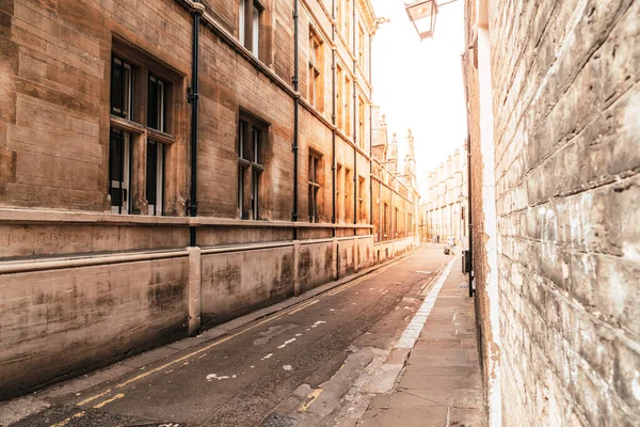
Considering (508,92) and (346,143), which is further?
(346,143)

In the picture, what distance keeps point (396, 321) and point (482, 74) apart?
6488 millimetres

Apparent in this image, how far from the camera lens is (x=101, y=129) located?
6.04 m

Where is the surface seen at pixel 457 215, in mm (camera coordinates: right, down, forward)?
(20289, 237, 57062)

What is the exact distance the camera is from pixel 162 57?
7289mm

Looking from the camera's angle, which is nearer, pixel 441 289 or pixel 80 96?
pixel 80 96

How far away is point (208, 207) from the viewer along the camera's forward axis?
8492 millimetres

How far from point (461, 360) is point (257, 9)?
10.9 metres

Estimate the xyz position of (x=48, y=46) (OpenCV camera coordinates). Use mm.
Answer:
(-3727, -2292, 5293)

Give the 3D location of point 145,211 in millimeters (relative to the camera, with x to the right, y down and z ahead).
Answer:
(-3223, -30, 7125)

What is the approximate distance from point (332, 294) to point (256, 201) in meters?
4.25

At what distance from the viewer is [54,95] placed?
5.36 metres

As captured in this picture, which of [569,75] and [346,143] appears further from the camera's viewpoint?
[346,143]

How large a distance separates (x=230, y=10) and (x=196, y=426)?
920cm

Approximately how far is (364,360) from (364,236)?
15276 millimetres

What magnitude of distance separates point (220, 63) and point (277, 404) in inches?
294

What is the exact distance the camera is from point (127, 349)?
617cm

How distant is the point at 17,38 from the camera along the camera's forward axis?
4914 millimetres

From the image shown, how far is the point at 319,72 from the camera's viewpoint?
1653 centimetres

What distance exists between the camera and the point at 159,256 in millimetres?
6848

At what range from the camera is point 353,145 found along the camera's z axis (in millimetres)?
21031

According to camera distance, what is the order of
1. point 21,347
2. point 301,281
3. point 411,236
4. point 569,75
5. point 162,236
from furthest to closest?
point 411,236, point 301,281, point 162,236, point 21,347, point 569,75

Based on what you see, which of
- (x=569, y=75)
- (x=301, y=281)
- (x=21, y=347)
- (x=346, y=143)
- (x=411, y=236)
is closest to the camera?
(x=569, y=75)
